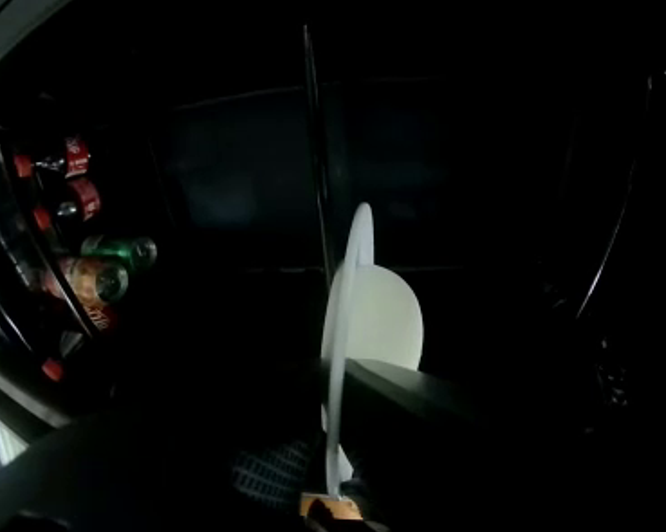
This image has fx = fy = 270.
I'm trying to figure out if pixel column 434, row 267 or pixel column 291, row 148 is closer to the camera. Which? pixel column 291, row 148
Q: distance between pixel column 434, row 267 and pixel column 268, row 163? 26 cm
Would you say pixel column 300, row 139 lies more than 20 cm from where the camera is? yes
distance camera pixel column 349, row 166 31 cm
What's the depth of pixel column 273, row 134 in this frame? 30 cm
What's the z-distance of pixel column 268, row 163 from the camera? 32 cm
Quick one: depth of pixel column 287, row 146? 31 cm
